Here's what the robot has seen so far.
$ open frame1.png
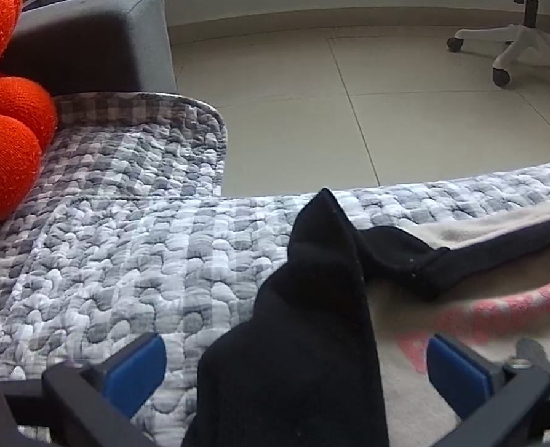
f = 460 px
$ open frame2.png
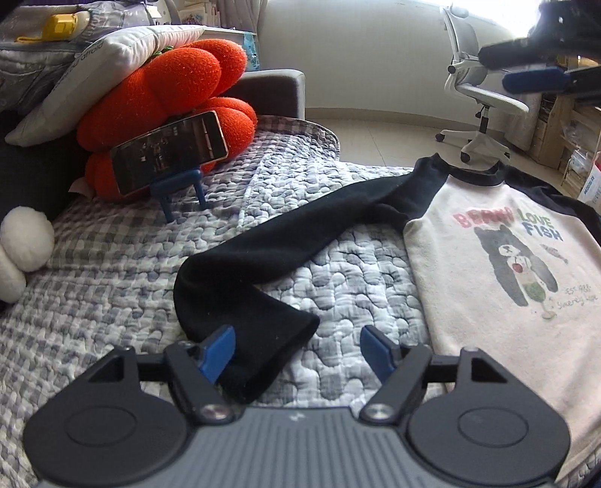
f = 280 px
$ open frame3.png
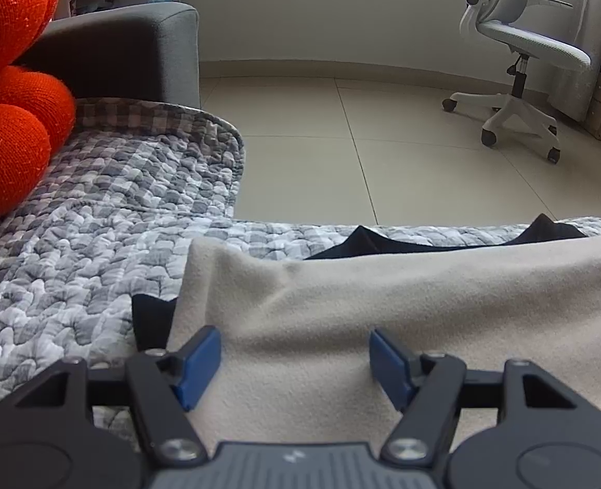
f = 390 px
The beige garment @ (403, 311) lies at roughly 175 mm from the camera.
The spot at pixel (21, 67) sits 366 mm from the camera.
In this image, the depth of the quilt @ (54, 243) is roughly 255 mm.
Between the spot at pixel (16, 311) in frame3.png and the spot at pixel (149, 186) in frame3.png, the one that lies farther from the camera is the spot at pixel (149, 186) in frame3.png.
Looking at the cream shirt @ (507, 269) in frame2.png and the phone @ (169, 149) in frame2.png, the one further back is the phone.
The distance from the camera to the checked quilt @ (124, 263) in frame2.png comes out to 307 mm.
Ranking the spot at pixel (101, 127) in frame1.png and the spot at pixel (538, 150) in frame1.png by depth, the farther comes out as the spot at pixel (538, 150) in frame1.png.
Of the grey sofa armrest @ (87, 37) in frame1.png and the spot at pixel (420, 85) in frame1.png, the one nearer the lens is the grey sofa armrest @ (87, 37) in frame1.png.
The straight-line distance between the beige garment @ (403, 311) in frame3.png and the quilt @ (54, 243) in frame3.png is 251 mm.
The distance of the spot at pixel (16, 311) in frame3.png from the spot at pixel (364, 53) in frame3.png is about 1953 mm.
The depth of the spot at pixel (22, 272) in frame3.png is 220 mm.
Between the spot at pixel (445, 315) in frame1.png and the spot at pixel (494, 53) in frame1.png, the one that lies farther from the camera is the spot at pixel (494, 53) in frame1.png.
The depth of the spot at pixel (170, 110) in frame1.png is 567 mm.
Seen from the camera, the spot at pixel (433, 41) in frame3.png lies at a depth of 1722 mm.
